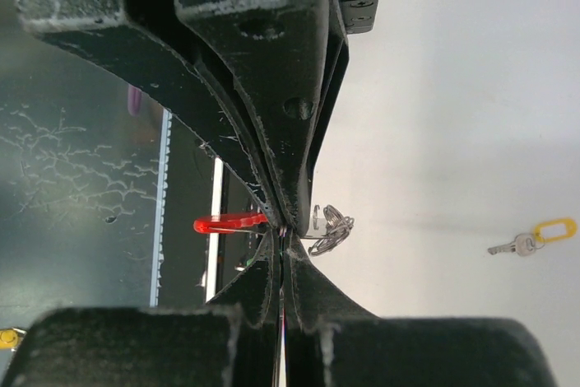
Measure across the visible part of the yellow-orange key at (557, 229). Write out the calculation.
True size ≈ 5.0 cm
Opposite edges: (534, 234), (577, 225)
Size in pixels = √((577 − 534)² + (234 − 225)²) = 44 px
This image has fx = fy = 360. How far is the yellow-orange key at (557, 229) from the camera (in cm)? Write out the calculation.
Depth = focal length × true size / size in pixels = 360 × 5.0 / 44 = 40.9 cm
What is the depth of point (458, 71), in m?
0.424
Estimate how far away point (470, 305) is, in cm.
41.2
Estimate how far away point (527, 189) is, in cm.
41.3
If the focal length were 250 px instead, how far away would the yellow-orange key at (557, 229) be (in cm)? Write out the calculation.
Depth = focal length × true size / size in pixels = 250 × 5.0 / 44 = 28.4 cm
